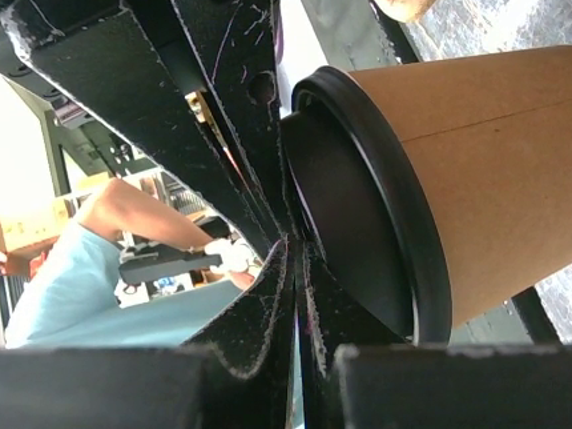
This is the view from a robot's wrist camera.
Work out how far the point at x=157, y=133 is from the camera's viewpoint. 12.4cm
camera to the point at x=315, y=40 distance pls 45.6cm
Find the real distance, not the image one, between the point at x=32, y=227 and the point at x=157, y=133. 377.6cm
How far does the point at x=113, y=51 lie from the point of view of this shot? 9.8cm
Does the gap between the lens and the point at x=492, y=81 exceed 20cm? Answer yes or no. no
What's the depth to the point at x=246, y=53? 11.7cm
